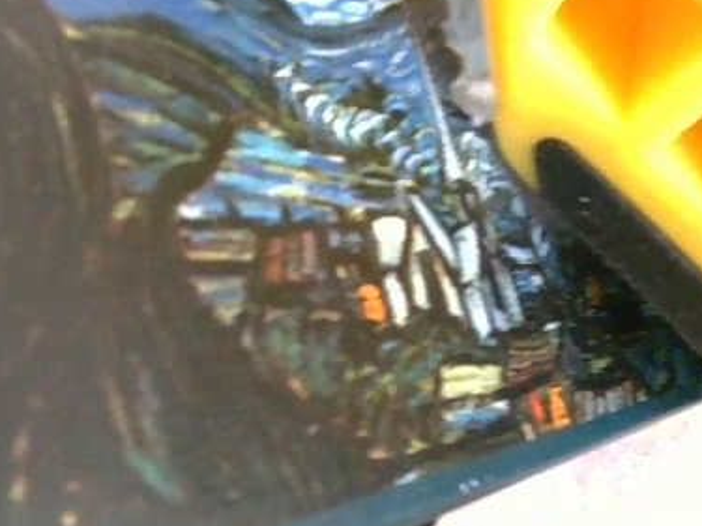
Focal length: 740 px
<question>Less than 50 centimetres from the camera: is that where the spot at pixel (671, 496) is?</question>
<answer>Yes</answer>
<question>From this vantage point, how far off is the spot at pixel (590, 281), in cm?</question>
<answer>Approx. 7.7 centimetres</answer>
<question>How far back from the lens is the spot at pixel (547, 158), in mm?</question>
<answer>Approx. 64 millimetres</answer>
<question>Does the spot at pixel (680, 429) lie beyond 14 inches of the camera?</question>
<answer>No</answer>
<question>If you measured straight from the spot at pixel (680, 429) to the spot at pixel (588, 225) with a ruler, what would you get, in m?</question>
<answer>Approx. 0.249 metres</answer>
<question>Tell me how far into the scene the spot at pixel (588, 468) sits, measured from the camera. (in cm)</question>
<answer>Approx. 22.5 centimetres</answer>
